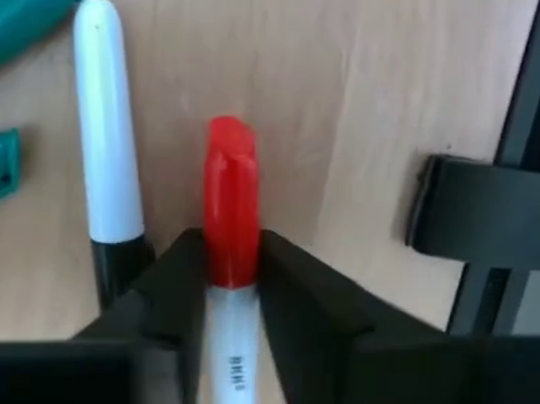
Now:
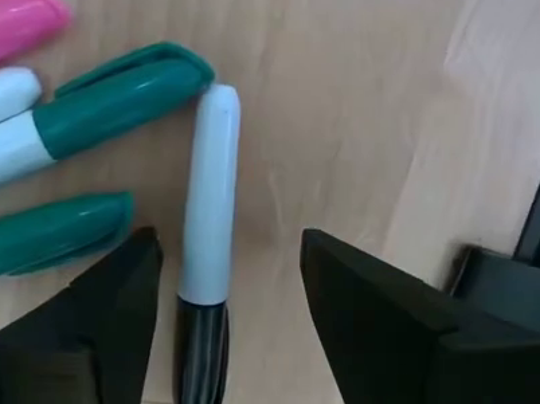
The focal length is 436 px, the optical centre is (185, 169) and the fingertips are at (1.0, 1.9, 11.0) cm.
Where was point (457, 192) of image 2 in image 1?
[409, 99]
